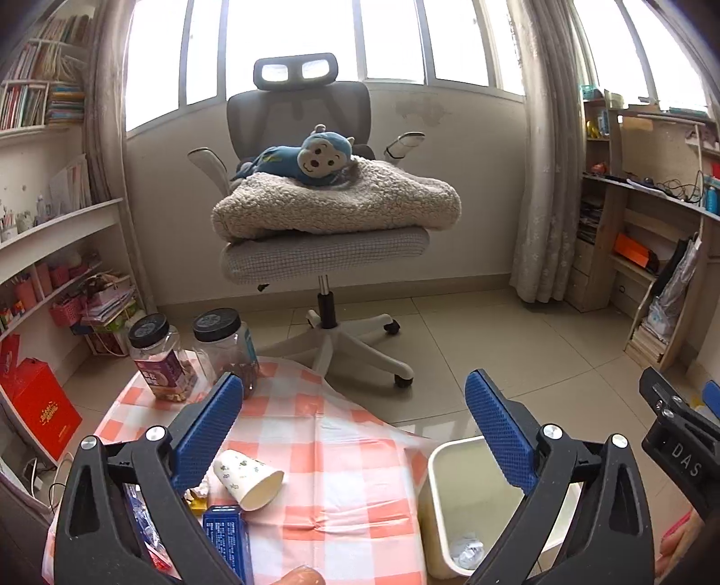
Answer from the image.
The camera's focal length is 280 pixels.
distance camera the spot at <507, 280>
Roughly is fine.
Somewhere near 1.43 metres.
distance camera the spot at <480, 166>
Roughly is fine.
Somewhere near 1.18 metres.
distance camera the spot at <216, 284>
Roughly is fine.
Somewhere near 1.32 metres.
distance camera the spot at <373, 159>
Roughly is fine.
Somewhere near 0.81 metres.
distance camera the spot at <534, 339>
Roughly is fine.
Somewhere near 1.01 metres.
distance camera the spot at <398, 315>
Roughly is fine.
Somewhere near 1.28 metres.
